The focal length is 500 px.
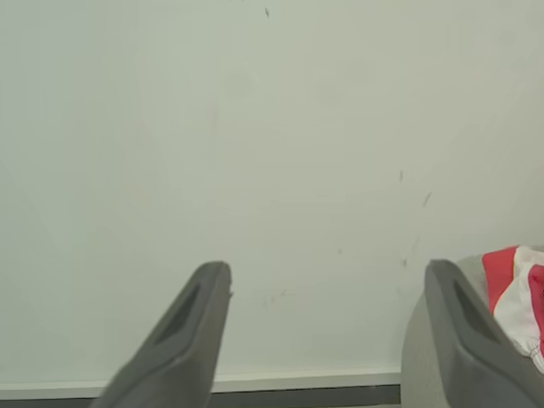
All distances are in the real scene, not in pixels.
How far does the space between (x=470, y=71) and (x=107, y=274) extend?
57.6 centimetres

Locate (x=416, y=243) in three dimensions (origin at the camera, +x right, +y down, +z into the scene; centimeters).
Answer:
(20.0, 5.5, 66.3)

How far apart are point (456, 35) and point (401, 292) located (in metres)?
0.347

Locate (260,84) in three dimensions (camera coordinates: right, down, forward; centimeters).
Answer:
(-1.3, -14.6, 63.2)

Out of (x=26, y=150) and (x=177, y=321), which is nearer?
(x=177, y=321)

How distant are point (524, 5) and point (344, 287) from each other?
424 millimetres

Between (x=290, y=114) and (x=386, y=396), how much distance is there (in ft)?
1.506

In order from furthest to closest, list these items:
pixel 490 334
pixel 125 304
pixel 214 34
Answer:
pixel 125 304, pixel 214 34, pixel 490 334

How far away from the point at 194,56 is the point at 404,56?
9.99 inches

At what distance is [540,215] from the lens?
2.038ft

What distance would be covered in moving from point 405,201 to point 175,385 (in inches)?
23.56

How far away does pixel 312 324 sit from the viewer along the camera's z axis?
0.729m

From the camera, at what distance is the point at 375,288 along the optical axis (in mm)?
693

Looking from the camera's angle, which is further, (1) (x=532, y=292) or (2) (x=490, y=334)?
(1) (x=532, y=292)

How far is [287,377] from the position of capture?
761 millimetres

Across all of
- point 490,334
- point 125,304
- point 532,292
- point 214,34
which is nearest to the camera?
point 490,334

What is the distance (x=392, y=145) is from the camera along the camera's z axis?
2.060ft

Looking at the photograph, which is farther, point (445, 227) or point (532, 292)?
point (445, 227)

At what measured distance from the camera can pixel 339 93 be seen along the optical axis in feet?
2.030

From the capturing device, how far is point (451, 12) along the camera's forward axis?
1.865 ft

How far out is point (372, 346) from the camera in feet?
2.380

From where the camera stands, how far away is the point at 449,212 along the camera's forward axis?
641 millimetres

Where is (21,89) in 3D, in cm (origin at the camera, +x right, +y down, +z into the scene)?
(-31.5, -14.2, 68.4)
